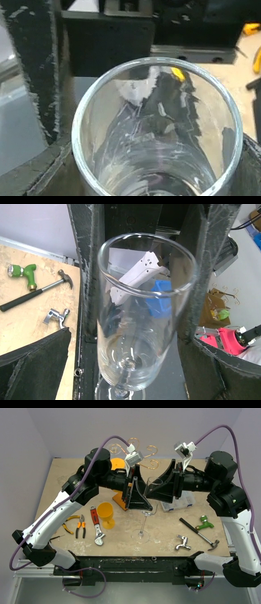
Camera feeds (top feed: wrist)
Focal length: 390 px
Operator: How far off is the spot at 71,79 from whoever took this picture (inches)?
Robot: 6.7 inches.
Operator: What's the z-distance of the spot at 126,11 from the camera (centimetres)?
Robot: 17.0 centimetres.
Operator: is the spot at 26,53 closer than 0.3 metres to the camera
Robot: yes
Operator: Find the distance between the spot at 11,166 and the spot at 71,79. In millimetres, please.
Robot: I'd say 803 millimetres.
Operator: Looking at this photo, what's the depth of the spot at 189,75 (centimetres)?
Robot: Around 11.9 centimetres.
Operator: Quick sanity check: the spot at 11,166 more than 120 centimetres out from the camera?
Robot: no
